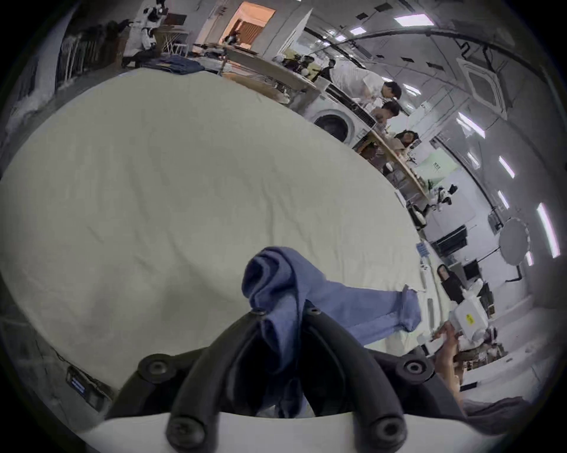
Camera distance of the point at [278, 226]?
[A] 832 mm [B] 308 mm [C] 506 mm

[B] 308 mm

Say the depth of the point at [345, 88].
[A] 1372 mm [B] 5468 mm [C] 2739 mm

[A] 1372 mm

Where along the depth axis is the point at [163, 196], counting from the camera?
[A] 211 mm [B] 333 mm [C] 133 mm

[A] 211 mm

